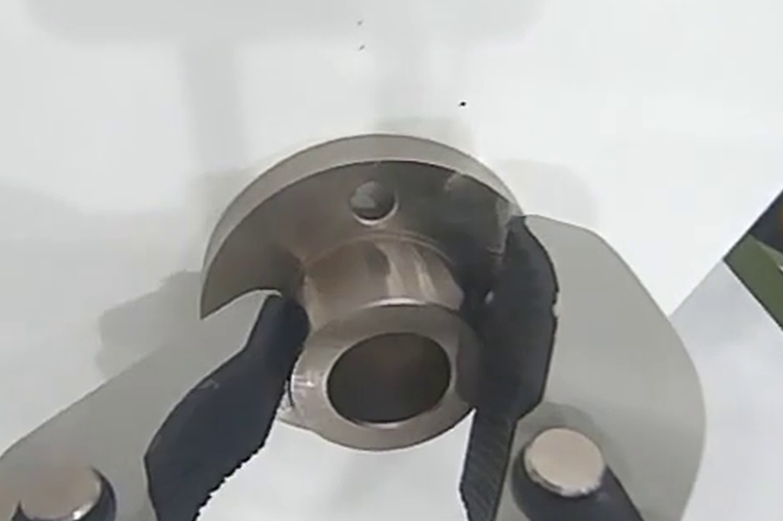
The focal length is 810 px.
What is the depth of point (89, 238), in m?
0.123
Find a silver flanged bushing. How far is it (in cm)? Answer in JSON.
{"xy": [369, 226], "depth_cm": 11.9}
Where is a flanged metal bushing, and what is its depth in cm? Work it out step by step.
Location: (383, 377)
Edge pixels: (317, 431), (380, 136)
Span in pixels = sqrt((380 - 317)**2 + (431 - 136)**2) = 302 px
Real span ~ 4.4 cm
Depth = focal length * real span / span in pixels = 810 * 4.4 / 302 = 11.8 cm
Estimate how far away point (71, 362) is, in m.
0.137
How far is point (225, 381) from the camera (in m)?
0.103
